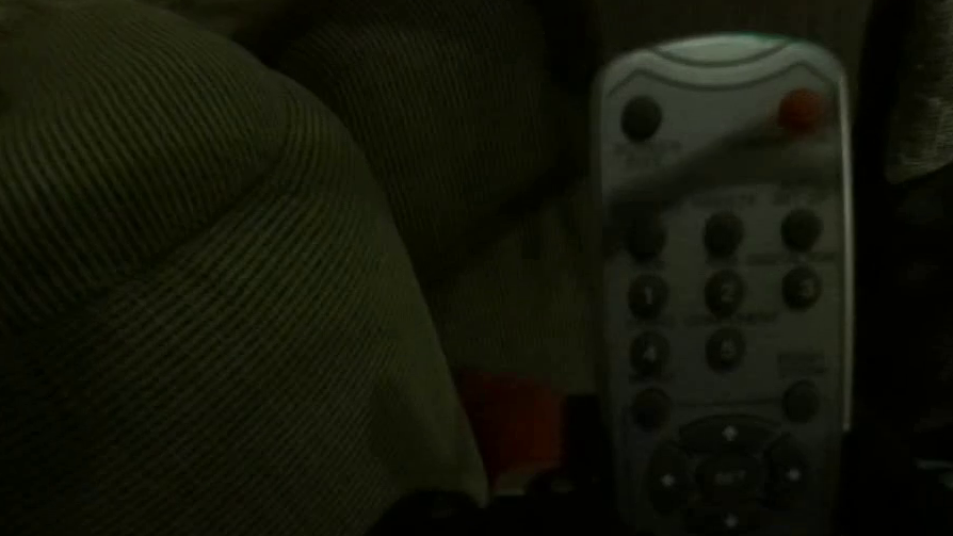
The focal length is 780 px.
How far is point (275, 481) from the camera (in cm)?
36.0
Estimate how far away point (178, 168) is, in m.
0.366
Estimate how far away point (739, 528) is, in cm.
14.7
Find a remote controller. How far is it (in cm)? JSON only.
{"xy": [722, 163], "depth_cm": 13.7}
